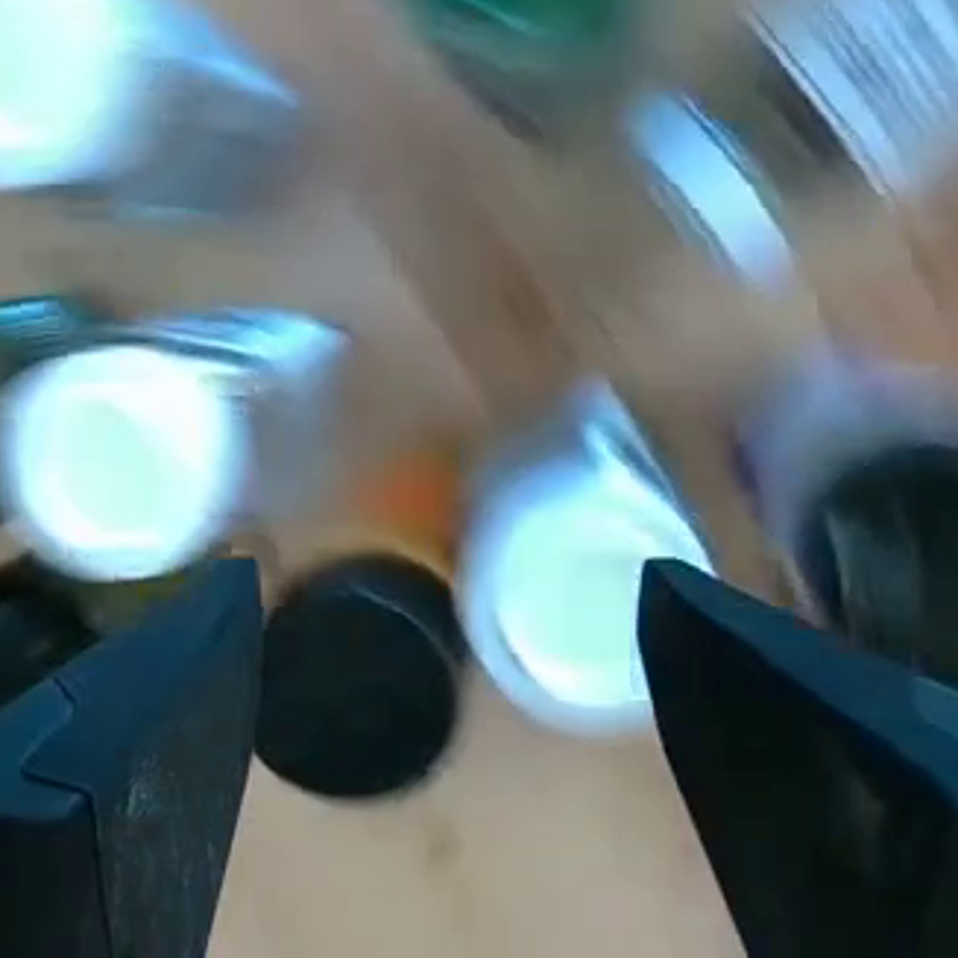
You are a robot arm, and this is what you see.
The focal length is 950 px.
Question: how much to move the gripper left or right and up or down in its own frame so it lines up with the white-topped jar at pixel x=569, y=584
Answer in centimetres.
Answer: 2.6 cm to the right / 2.8 cm down.

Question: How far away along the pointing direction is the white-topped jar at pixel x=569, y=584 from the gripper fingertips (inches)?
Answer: About 2.0 in.

